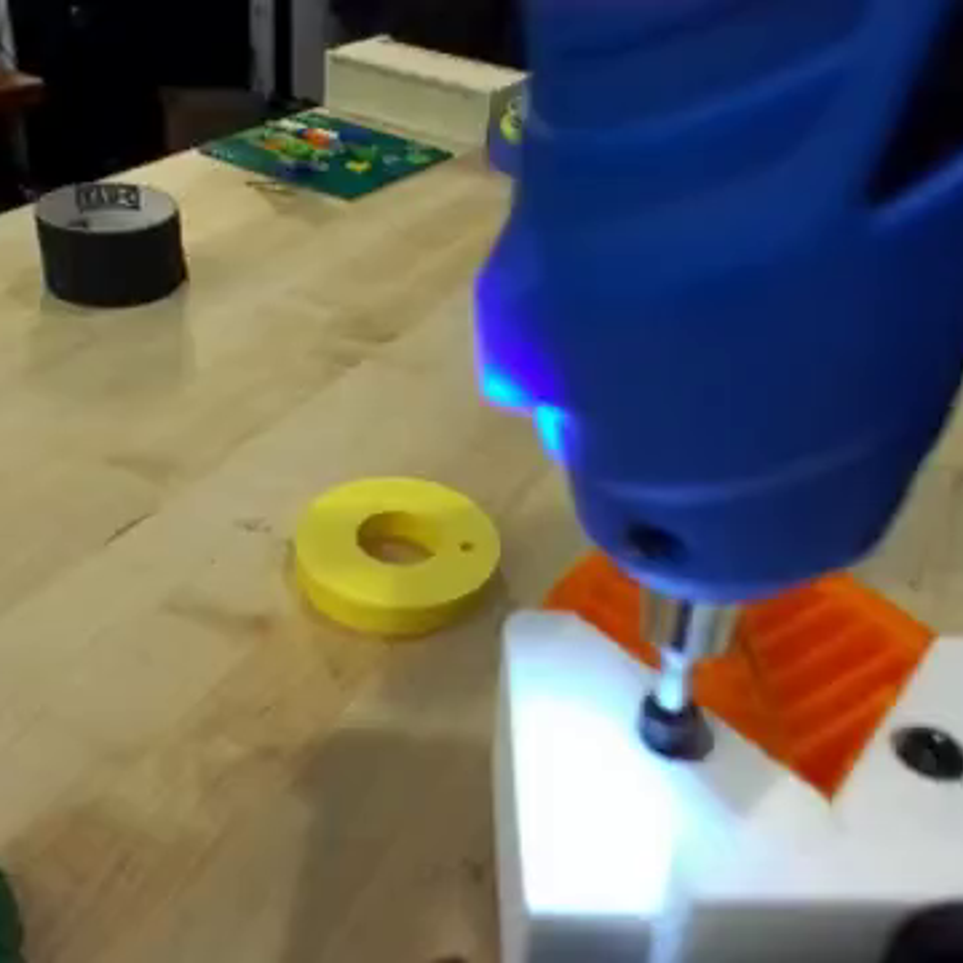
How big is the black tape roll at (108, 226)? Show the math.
Physical size ~ 8.1 cm
Opposite edges: (43, 253), (181, 234)
Apparent size = sqrt((181 - 43)**2 + (253 - 234)**2) = 139 px
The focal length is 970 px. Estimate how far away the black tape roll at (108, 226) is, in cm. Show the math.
Depth = focal length * physical size / apparent size = 970 * 8.1 / 139 = 56.5 cm
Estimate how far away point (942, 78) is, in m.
0.088
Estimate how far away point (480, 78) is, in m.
0.927
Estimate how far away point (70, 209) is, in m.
0.604
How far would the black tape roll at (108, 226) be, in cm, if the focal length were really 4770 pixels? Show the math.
Depth = focal length * physical size / apparent size = 4770 * 8.1 / 139 = 278.0 cm
